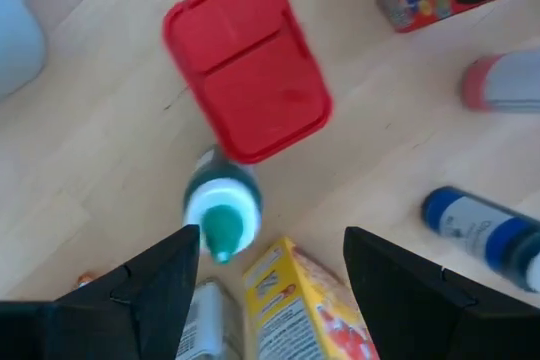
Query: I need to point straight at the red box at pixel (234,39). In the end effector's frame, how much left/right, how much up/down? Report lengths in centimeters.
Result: The alignment correction needed for the red box at pixel (234,39) in gripper coordinates is 1.3 centimeters to the left and 6.4 centimeters up.
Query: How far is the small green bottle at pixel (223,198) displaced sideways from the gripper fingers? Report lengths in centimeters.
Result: Best guess: 1.6 centimeters to the left.
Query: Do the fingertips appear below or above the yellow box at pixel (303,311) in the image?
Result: In the image, the fingertips are above the yellow box at pixel (303,311).
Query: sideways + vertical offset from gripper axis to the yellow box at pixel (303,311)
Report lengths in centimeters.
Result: You'd move 2.0 centimeters to the right and 5.4 centimeters down.
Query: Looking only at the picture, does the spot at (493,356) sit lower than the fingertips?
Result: Yes.
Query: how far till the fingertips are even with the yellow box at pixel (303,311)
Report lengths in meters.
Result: Estimated 0.027 meters.
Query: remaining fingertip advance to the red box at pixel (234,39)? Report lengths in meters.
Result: Around 0.030 meters to go.
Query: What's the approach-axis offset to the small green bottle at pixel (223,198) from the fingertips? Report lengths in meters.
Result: Estimated 0.010 meters.
